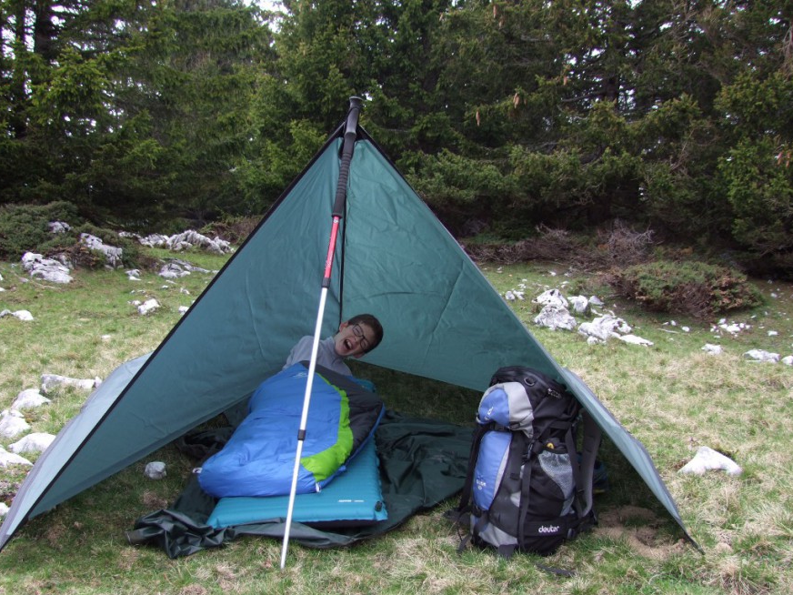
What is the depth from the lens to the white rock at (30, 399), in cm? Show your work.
Edges: (11, 408), (46, 397)
True size parallel to the image plane ~ 28.3 cm
Size in pixels = sqrt((46 - 11)**2 + (408 - 397)**2) = 37 px
Focal length ~ 610 px
Depth = focal length * true size / size in pixels = 610 * 28.3 / 37 = 466.6 cm
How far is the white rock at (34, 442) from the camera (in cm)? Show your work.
Edges: (10, 444), (51, 443)
True size parallel to the image plane ~ 25.9 cm
Size in pixels = sqrt((51 - 10)**2 + (444 - 443)**2) = 41 px
Depth = focal length * true size / size in pixels = 610 * 25.9 / 41 = 385.3 cm
